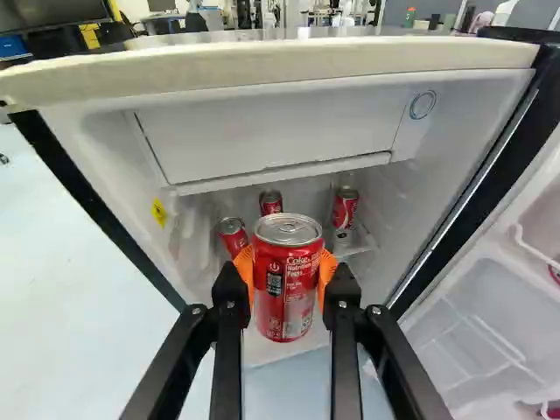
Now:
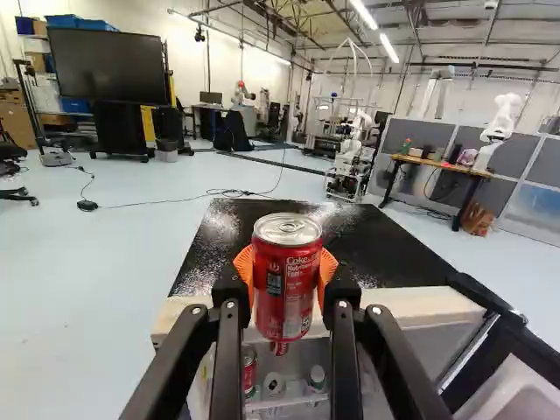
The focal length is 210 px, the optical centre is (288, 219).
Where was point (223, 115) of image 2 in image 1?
[182, 24]
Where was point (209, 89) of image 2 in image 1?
out of view
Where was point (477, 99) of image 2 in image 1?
out of view
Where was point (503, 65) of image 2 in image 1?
out of view
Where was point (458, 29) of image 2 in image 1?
out of view
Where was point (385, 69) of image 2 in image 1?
out of view
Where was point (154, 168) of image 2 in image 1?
hidden
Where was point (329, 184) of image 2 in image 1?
hidden
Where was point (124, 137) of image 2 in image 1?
hidden
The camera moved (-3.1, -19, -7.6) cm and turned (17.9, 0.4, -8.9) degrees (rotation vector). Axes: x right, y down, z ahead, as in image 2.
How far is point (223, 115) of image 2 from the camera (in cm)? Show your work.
In image 1: (182, 24)
Lens distortion: too large to triangulate
Depth ≈ 635.7 cm
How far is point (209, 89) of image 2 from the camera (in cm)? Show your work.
In image 1: out of view, so can't triangulate
Depth ≈ 648.2 cm
